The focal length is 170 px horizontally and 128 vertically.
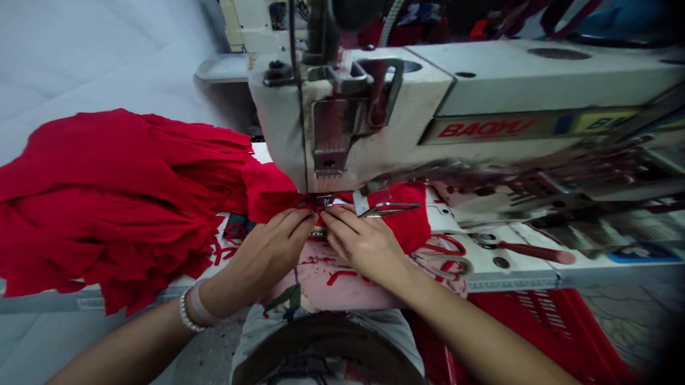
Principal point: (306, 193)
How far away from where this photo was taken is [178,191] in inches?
12.04

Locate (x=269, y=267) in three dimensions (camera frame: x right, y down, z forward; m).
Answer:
(-0.038, 0.101, 0.171)

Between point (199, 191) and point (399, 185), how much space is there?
0.366 m

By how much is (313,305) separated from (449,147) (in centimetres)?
32.6

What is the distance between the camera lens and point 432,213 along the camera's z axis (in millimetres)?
253

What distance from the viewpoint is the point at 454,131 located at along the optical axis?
0.287 ft

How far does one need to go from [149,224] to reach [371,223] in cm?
31.4

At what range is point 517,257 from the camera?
0.308 metres

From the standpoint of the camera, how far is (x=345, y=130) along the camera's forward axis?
0.279 ft

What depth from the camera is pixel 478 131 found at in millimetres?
88

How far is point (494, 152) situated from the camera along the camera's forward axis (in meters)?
0.105

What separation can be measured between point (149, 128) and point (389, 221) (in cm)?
43.1

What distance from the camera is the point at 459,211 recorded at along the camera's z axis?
25.3cm

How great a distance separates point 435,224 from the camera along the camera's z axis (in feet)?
0.792

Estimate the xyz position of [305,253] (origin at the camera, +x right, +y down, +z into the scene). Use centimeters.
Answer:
(-0.2, 14.3, 30.2)

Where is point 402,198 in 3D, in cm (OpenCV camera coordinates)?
(14.7, 0.9, 25.4)

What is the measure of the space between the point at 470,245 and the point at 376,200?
9.90 inches
